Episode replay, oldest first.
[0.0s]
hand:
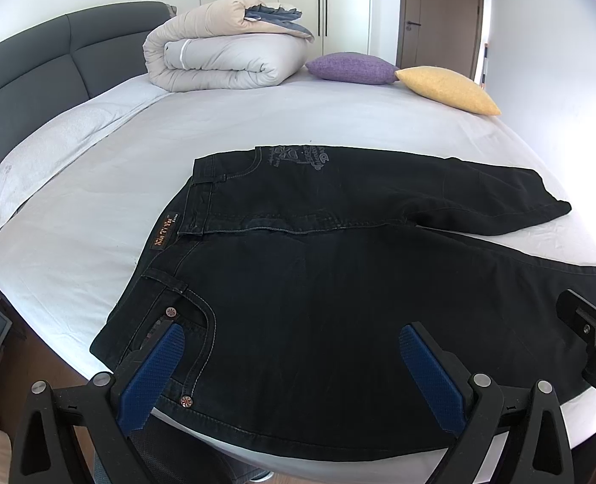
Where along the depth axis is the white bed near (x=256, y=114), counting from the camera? 609 millimetres.
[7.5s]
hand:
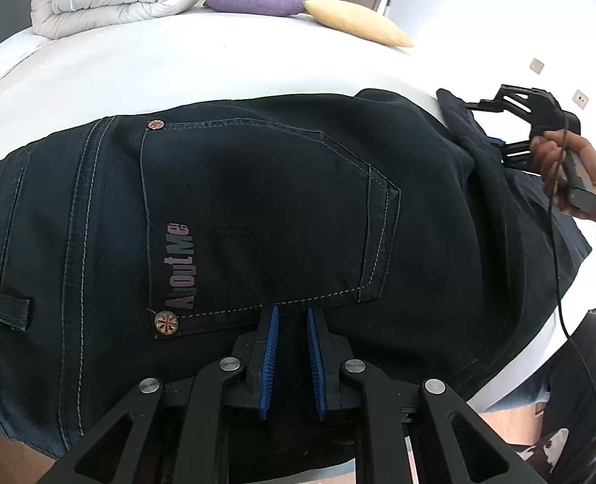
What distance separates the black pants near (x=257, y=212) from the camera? 124 millimetres.
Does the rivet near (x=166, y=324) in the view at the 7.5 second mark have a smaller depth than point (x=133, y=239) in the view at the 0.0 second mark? Yes.
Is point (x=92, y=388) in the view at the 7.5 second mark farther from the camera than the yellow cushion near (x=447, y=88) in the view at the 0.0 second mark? No.
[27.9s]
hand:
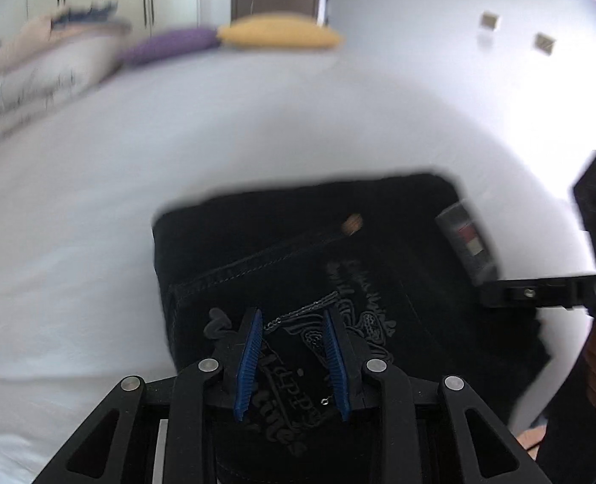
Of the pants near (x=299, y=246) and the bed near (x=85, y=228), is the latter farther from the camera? Yes.
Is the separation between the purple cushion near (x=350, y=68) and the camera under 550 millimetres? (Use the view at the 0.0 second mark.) No.
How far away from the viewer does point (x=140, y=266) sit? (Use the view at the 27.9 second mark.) 228 millimetres.
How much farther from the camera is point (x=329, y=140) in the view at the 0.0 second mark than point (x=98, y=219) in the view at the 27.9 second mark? 217 millimetres.
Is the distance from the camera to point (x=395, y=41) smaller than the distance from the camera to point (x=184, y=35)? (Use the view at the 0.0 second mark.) No.
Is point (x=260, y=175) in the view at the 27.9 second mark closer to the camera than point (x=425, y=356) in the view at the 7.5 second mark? No.
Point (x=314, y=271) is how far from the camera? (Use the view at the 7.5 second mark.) 122 millimetres.
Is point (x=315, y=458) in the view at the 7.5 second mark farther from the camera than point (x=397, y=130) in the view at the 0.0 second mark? No.
